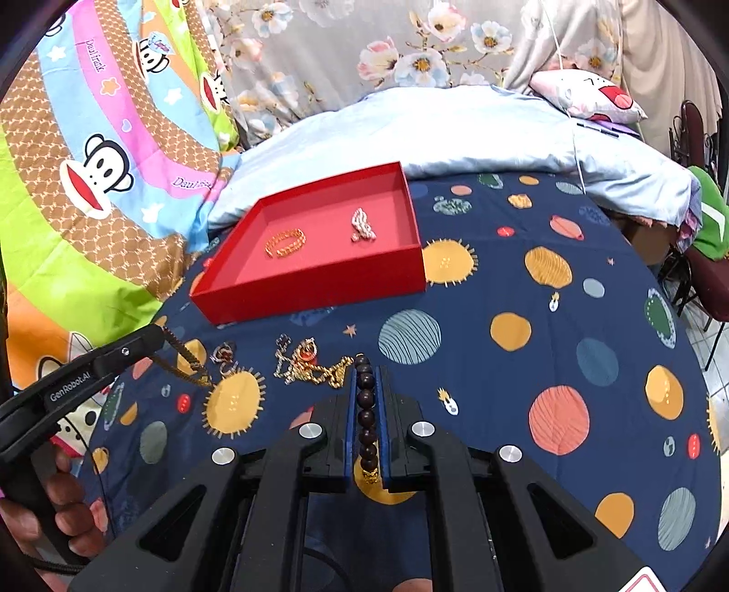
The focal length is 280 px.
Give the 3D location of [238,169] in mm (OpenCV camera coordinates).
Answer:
(-393, -424, 733)

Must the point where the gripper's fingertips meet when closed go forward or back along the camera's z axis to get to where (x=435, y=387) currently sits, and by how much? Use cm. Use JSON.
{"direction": "forward", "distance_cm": 5.6}

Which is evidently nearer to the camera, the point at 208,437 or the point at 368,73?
the point at 208,437

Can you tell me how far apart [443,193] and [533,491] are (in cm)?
39.4

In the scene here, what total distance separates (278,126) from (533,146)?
42.83 inches

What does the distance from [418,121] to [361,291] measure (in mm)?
630

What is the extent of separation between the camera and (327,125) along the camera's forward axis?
2.778ft

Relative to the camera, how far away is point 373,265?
226 mm

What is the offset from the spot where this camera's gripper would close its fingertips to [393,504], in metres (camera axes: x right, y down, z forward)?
(0.015, 0.081, 0.007)

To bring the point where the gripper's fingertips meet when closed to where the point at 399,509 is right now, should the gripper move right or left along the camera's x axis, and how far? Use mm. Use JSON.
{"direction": "right", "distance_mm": 18}

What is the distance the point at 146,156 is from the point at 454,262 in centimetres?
75.0

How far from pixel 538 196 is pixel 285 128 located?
1140 mm

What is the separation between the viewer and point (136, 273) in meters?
0.37

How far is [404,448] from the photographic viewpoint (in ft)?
0.23

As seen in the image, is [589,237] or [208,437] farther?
[589,237]

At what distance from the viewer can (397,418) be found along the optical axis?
8.1cm

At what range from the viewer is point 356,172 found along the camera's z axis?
1.284ft

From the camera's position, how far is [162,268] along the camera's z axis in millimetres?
402

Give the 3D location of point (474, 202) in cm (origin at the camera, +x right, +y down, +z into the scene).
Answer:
(14.5, -14.0, 34.0)

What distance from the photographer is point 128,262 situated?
362 millimetres

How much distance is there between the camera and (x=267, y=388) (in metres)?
0.22

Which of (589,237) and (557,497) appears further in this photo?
(589,237)

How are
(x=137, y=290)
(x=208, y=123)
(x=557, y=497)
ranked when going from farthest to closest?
(x=208, y=123)
(x=137, y=290)
(x=557, y=497)

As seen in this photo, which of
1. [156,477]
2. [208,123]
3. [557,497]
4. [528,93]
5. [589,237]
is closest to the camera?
[557,497]

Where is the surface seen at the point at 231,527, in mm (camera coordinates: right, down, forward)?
(-31, 51, 44)

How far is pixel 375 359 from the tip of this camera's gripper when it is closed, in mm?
87

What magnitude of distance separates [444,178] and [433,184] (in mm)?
29
